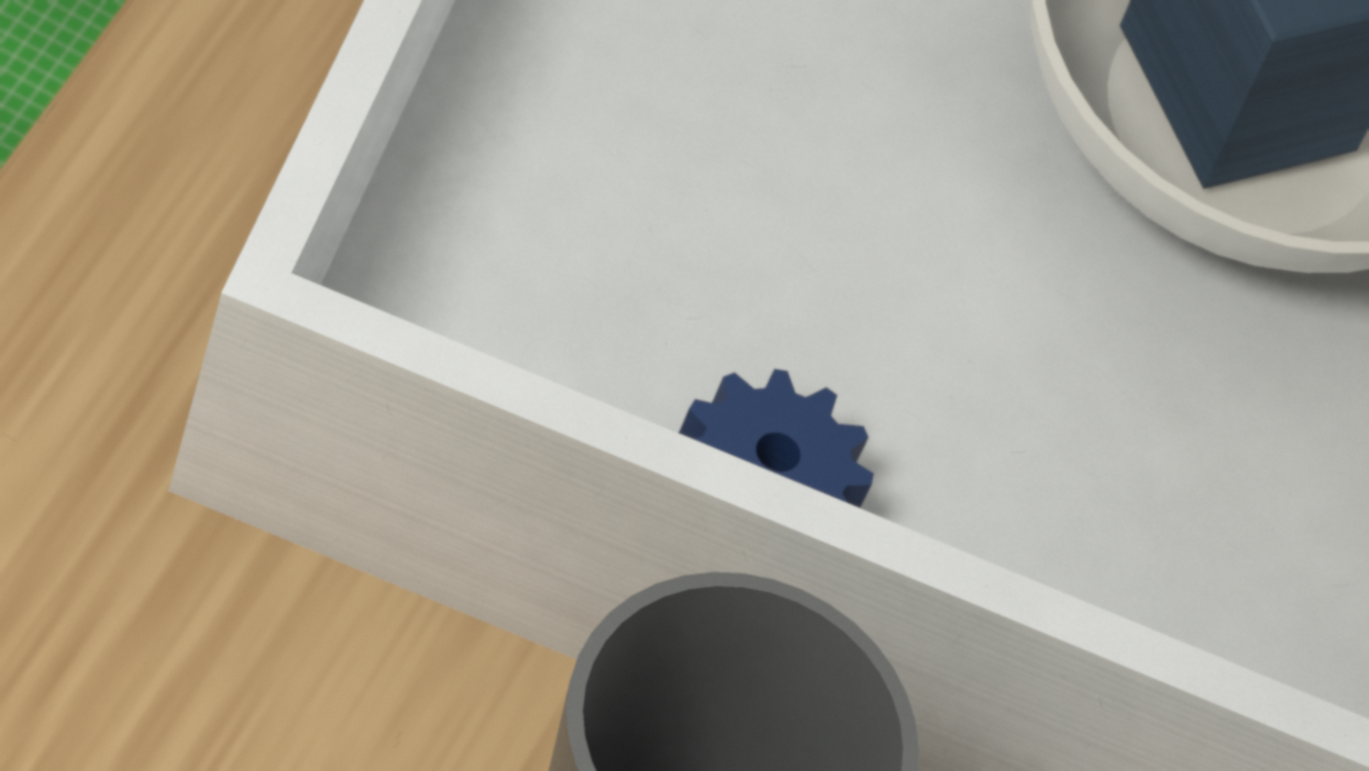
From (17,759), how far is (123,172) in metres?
0.146

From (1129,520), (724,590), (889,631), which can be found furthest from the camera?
(1129,520)

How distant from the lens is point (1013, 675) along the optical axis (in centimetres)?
96.2

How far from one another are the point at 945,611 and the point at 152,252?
199 mm

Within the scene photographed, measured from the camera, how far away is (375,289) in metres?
1.043

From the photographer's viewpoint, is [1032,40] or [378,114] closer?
[378,114]

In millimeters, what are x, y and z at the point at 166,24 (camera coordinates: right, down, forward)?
(-114, -79, 1071)

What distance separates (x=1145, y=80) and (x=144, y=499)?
0.262 metres

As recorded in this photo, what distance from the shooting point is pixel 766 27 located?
1.105 meters

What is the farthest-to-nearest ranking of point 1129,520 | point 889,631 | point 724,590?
1. point 1129,520
2. point 889,631
3. point 724,590

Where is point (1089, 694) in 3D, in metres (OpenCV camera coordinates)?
(0.080, 0.061, 0.959)

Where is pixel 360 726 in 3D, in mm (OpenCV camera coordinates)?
(-66, 69, 988)

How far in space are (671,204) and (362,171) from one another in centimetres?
8.0

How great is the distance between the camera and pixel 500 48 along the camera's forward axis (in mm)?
1085

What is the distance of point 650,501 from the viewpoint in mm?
955

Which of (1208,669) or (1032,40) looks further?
(1032,40)

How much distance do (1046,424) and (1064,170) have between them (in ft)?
0.228

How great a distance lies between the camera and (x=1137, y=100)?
1.113m

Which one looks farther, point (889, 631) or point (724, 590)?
point (889, 631)

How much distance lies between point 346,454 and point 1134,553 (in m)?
0.182

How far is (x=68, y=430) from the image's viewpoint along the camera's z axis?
101.0 cm

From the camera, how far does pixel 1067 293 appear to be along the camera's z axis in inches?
42.69

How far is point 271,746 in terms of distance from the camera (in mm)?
981
